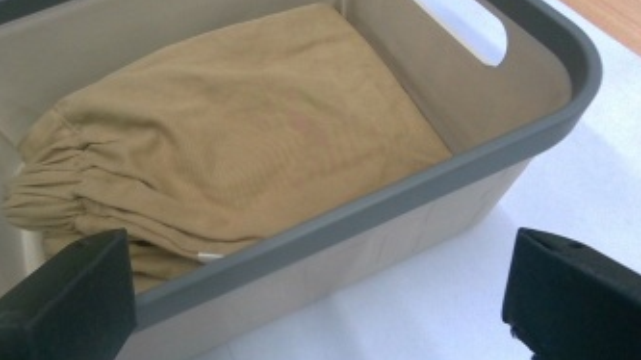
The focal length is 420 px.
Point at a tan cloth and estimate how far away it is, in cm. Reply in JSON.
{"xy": [258, 122], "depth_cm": 22.3}
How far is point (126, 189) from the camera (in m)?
0.19
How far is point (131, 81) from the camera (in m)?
0.22
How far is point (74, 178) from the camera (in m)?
0.20
